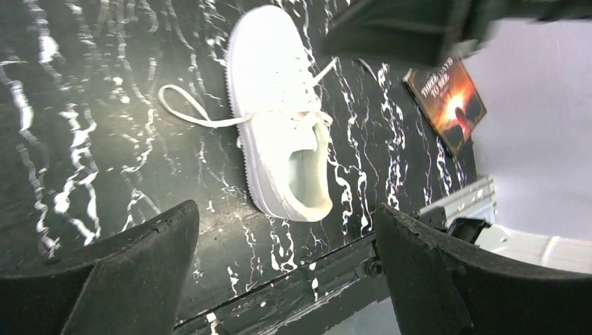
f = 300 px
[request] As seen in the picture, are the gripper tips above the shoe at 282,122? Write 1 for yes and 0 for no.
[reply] 0
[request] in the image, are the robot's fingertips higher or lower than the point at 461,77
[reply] lower
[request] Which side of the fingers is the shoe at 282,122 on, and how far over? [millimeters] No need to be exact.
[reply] 7 left
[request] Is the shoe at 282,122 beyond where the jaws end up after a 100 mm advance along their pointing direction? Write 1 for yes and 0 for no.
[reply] 1
